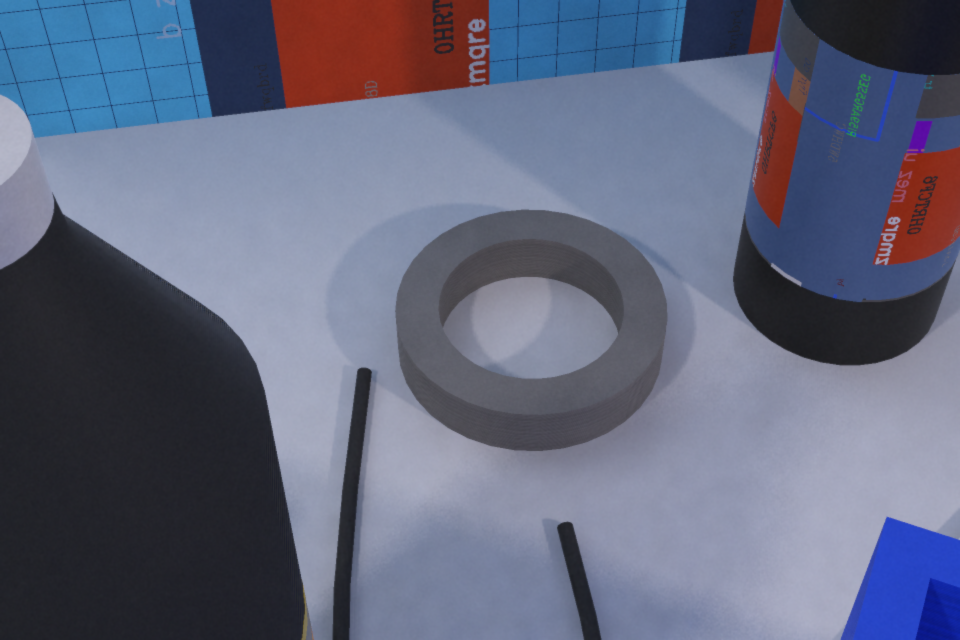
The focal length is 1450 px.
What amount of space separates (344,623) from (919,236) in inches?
10.14

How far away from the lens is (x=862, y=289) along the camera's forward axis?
1.856 ft

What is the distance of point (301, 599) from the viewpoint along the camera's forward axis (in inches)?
13.72

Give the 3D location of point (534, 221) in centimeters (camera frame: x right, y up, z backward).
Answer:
(2.4, 4.2, -62.4)

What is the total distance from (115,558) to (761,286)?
0.383 m

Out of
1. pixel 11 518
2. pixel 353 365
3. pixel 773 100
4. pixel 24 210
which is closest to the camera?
pixel 24 210

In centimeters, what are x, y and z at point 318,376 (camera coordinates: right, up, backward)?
(-6.7, -2.3, -60.0)

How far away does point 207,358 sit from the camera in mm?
284

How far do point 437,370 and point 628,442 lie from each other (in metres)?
0.082

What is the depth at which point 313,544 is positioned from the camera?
1.795ft

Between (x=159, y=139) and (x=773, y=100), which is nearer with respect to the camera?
(x=773, y=100)

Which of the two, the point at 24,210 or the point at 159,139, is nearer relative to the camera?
the point at 24,210

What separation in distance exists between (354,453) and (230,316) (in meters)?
0.096

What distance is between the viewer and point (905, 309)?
0.579 m

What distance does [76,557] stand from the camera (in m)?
0.263

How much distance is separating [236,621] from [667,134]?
1.457 feet

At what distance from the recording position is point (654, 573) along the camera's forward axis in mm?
538

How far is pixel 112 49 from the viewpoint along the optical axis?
2.184ft

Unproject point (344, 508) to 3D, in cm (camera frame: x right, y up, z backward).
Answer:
(-5.2, -7.2, -55.1)

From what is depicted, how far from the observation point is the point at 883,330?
586 millimetres

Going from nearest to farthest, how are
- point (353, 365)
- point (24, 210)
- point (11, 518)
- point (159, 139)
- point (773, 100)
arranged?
point (24, 210)
point (11, 518)
point (773, 100)
point (353, 365)
point (159, 139)

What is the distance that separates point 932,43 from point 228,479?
302 mm
